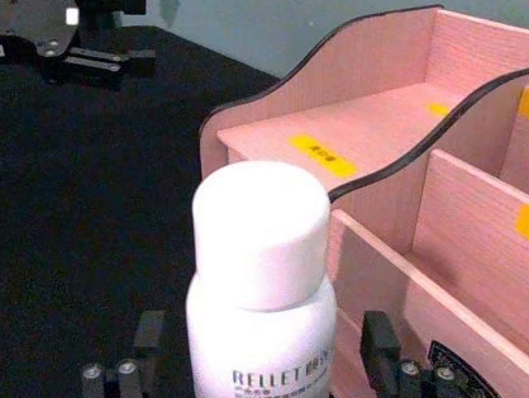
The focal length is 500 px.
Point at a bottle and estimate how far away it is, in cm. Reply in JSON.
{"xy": [260, 307], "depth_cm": 12.5}
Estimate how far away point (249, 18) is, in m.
0.649
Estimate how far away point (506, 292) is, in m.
0.211
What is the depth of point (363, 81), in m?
0.342
